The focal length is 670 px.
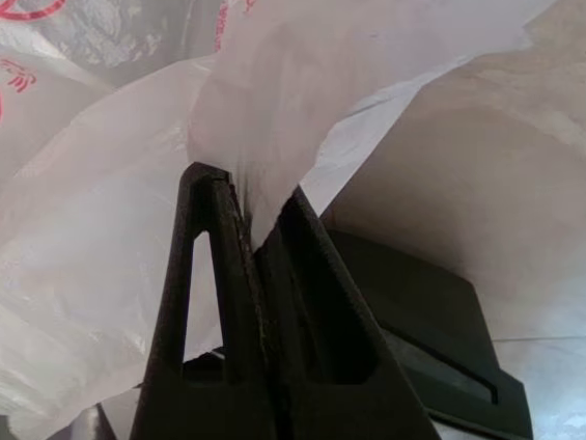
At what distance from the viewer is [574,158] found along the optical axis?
1.895ft

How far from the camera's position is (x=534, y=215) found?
626mm

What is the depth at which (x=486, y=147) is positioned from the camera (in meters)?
0.569

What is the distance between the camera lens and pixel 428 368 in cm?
48.8

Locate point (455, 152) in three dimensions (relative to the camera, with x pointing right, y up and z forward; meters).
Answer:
(0.133, 0.057, 0.572)

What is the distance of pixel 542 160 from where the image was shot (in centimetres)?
57.9

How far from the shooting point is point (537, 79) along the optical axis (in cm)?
52.3

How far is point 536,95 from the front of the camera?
0.534m

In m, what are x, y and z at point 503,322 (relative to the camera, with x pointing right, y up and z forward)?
(0.218, -0.107, 0.731)

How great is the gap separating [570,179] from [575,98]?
0.085m

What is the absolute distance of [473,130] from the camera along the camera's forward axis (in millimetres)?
557

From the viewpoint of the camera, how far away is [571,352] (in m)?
0.765

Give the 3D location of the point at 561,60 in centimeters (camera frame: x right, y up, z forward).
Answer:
(19.5, 11.7, 51.3)
